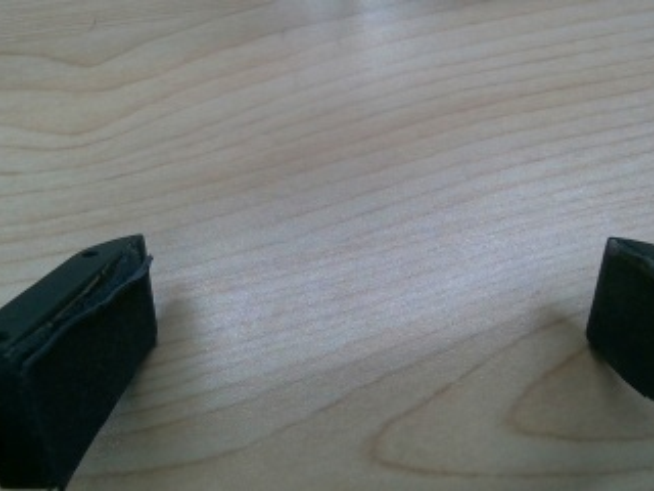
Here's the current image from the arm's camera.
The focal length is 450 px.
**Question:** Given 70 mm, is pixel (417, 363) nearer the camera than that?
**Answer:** no

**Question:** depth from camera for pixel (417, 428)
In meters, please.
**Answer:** The depth is 0.107 m.

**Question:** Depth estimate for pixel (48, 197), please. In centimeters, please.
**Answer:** It's roughly 13.4 cm from the lens.

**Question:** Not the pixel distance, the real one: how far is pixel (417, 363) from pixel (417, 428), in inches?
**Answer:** Roughly 0.6 in in a straight line.

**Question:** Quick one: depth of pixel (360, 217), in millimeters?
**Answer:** Looks like 129 mm.

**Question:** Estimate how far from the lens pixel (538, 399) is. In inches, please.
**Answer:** 4.3 in or so.

